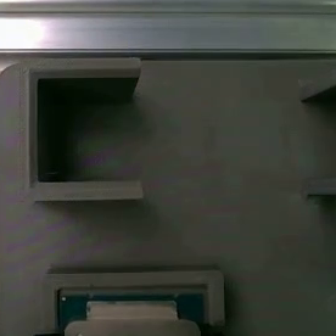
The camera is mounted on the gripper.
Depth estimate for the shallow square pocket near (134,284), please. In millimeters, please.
156
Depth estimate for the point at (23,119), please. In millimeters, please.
124
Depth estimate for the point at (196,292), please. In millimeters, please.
158
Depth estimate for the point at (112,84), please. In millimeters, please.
139
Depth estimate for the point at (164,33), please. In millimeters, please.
178
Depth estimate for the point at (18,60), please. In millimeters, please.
170
